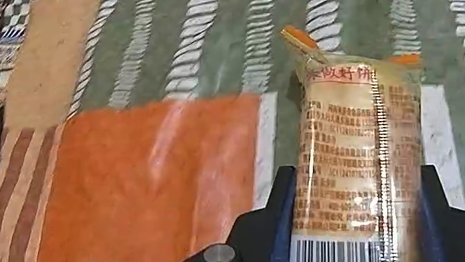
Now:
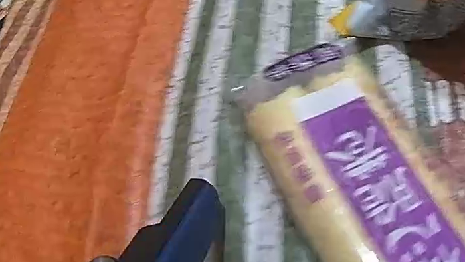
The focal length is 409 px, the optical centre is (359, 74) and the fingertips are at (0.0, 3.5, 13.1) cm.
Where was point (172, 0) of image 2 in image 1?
[224, 193]
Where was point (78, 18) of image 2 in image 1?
[91, 198]
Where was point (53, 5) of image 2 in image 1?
[56, 157]
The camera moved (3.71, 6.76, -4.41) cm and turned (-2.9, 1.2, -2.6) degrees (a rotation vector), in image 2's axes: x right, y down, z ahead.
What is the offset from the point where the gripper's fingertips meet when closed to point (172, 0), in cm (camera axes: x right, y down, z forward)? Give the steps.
Match in image 1: (224, 193)
Lens distortion: too large to triangulate
Depth by eye ≈ 17.7 cm
Right of the camera ≈ -8.9 cm
Down from the camera ≈ -3.5 cm
Offset = (right, down, depth) − fingertips = (-8.9, -3.5, 17.7) − (0.0, 3.5, 13.1) = (-8.9, -7.0, 4.6) cm
If I closed now, would that point be between the fingertips? no
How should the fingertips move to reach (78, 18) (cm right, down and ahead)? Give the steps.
Match in image 1: (91, 198)
Lens distortion: too large to triangulate
Depth by eye ≈ 18.1 cm
Right of the camera ≈ -15.2 cm
Down from the camera ≈ -3.1 cm
Offset = (right, down, depth) − fingertips = (-15.2, -3.1, 18.1) − (0.0, 3.5, 13.1) = (-15.2, -6.6, 5.0) cm
If I closed now, would that point be between the fingertips? no
